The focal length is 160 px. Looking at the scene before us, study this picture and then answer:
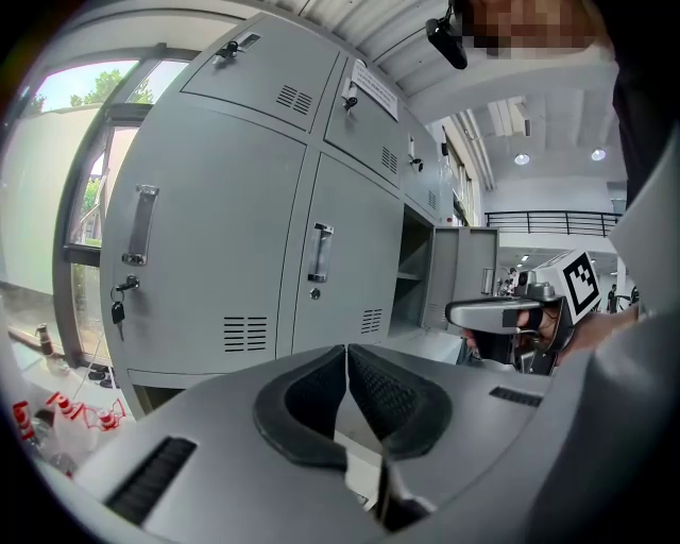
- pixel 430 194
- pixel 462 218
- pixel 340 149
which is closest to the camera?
pixel 340 149

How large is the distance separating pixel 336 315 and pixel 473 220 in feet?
18.695

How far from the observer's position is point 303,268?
0.911ft

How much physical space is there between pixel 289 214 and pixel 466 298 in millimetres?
641

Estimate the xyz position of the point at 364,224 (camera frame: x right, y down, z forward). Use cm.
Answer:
(5.3, -10.3, 35.7)

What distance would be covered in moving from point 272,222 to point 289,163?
0.112m

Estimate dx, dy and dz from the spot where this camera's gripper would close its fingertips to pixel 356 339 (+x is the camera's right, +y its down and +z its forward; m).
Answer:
(0.028, 0.117, 0.259)

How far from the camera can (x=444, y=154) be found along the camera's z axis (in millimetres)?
1772

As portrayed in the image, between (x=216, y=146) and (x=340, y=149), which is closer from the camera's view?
(x=216, y=146)

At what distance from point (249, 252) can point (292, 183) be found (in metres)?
0.137

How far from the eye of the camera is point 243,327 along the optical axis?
0.222 meters

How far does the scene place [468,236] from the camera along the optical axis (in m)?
0.514

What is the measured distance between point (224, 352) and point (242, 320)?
6.2cm

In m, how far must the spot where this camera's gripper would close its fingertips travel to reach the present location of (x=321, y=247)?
0.214

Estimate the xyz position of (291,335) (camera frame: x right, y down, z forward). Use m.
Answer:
(-0.091, 0.120, 0.272)

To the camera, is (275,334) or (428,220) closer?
(275,334)

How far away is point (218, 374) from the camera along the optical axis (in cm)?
19.4

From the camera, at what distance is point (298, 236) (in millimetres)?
267

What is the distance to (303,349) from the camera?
0.943 ft

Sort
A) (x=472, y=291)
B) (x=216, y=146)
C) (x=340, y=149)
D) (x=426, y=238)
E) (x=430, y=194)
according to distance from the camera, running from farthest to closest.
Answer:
1. (x=426, y=238)
2. (x=430, y=194)
3. (x=472, y=291)
4. (x=340, y=149)
5. (x=216, y=146)

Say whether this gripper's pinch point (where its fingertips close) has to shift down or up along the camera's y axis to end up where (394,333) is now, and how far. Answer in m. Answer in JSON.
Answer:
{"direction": "down", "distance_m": 0.164}

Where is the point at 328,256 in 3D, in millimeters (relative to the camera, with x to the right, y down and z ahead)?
(-25, -25, 308)

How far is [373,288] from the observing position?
39.1 centimetres

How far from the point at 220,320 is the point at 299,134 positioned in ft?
1.139

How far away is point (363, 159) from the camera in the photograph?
1.110ft

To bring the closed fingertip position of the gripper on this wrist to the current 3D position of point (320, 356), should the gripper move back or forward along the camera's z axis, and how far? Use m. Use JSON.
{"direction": "back", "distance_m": 0.020}

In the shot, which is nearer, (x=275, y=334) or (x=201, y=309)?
(x=201, y=309)
